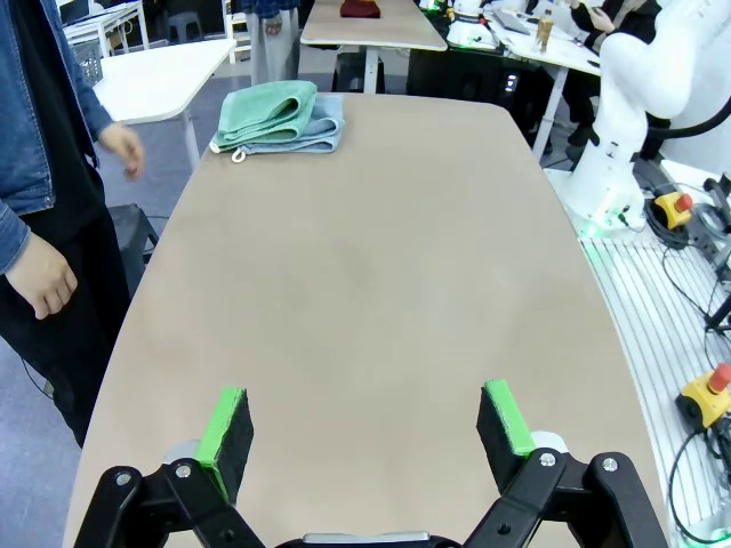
Q1. How far does pixel (x=454, y=152) lie from the point of view of this shot? Round it. Say it as you would aloud.
A1. sixty-nine centimetres

Q2. How far does pixel (x=375, y=384) lie from the point of view of this shot? Round it. Say it as you would aloud.
A2. forty centimetres

Q3. How far does pixel (x=616, y=97) lie from the point of view of this shot? Round it. Say it as you would aloud.
A3. sixty-three centimetres

Q4. How far does pixel (x=190, y=485) lie from the point of view of this shot? Round it. Say it as you would aloud.
A4. eight centimetres

Q5. How far does pixel (x=259, y=443) lie from the point of view of this shot? Round it. Say it as you would aloud.
A5. thirty-five centimetres

Q6. How far does pixel (x=523, y=308) lie from the point of view of this shot? Round it. Say it as you would aloud.
A6. forty-seven centimetres

Q7. pixel (x=75, y=449) further than 60 centimetres from cam
A7. yes

